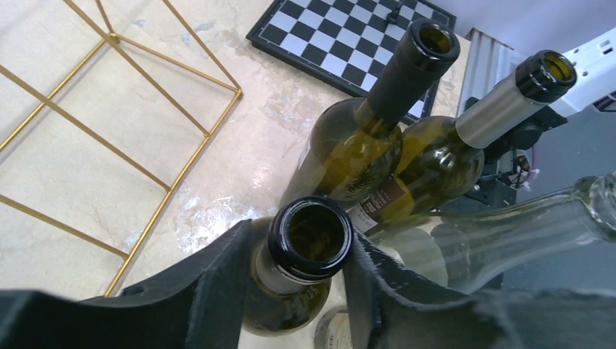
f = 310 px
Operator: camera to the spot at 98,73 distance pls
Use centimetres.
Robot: approximately 41.9 centimetres
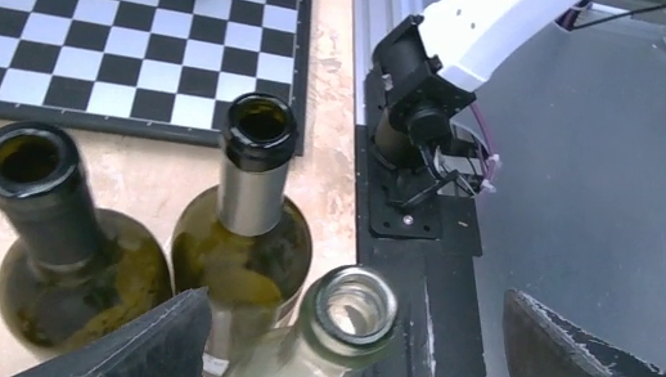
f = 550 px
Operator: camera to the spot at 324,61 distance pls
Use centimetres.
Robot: approximately 62.9 centimetres
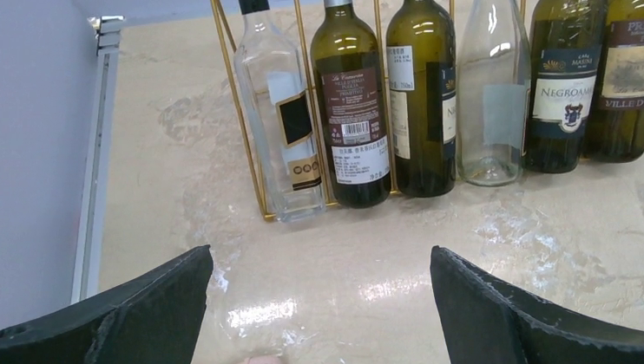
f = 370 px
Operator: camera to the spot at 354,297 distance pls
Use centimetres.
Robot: approximately 44.7 centimetres
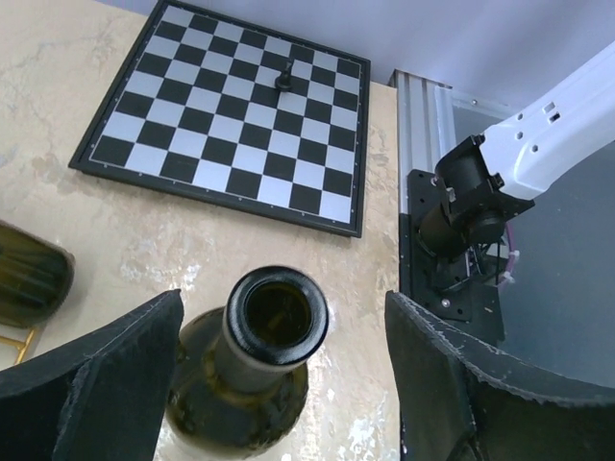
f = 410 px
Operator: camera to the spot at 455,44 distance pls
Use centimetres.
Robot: approximately 59.8 centimetres
